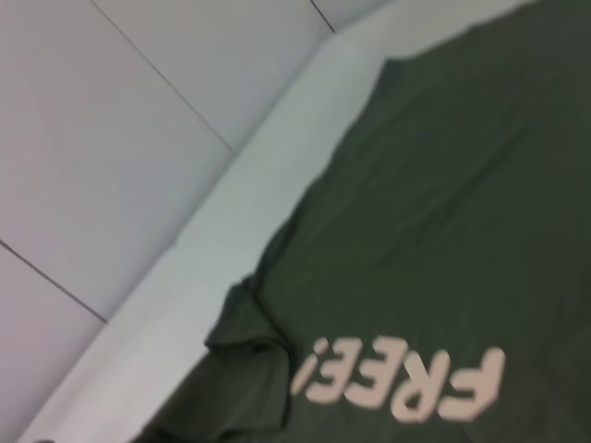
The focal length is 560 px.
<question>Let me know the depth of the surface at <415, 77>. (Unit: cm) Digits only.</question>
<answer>71</answer>
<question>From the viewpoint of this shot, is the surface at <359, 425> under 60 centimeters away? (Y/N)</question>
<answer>Y</answer>
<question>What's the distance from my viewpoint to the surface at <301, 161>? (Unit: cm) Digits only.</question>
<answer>79</answer>
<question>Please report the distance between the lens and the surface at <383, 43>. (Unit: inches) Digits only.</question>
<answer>36</answer>
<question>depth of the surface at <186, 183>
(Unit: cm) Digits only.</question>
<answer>99</answer>
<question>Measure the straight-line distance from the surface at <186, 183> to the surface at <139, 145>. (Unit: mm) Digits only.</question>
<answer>103</answer>
